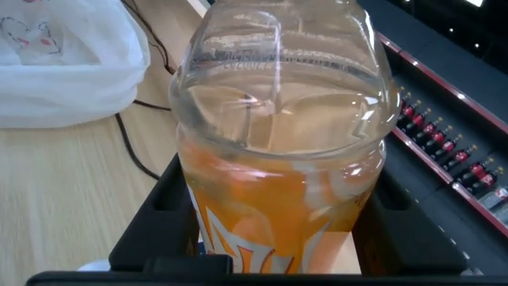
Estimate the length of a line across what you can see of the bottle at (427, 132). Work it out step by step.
Physical span ≈ 20.9 cm
Endpoints: (417, 142), (442, 119)
Span in the image = √((442 − 417)² + (142 − 119)²) = 34 px
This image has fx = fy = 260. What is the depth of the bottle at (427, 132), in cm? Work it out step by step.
Distance from the camera = focal length × physical span / span in the image = 260 × 20.9 / 34 = 159.8 cm
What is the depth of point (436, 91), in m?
1.698
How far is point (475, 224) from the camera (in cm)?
151.3
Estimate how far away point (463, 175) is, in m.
1.542
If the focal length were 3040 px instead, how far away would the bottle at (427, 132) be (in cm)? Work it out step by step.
Distance from the camera = focal length × physical span / span in the image = 3040 × 20.9 / 34 = 1868.7 cm
